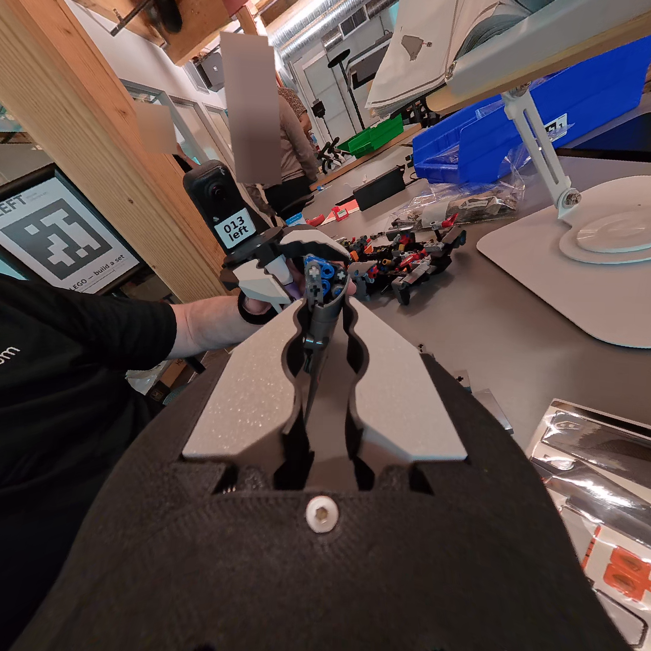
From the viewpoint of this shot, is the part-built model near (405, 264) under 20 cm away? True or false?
False
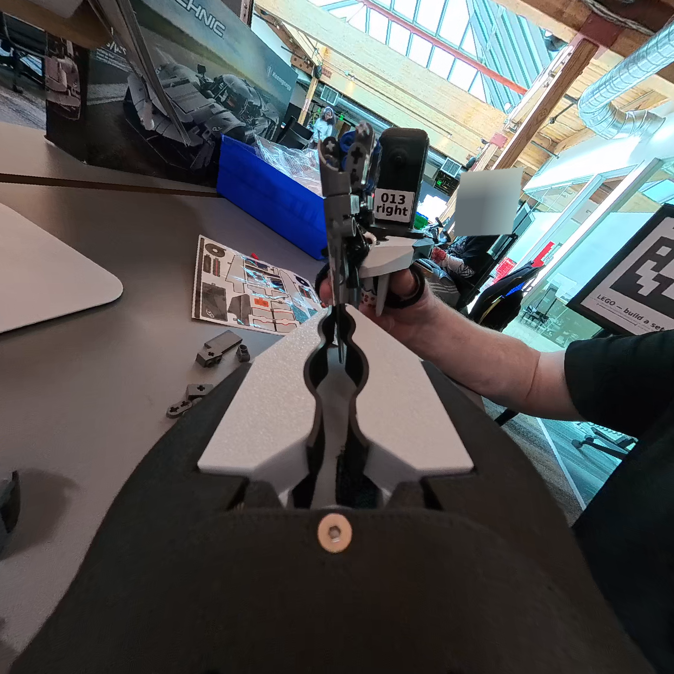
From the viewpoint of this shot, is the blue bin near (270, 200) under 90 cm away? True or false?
True
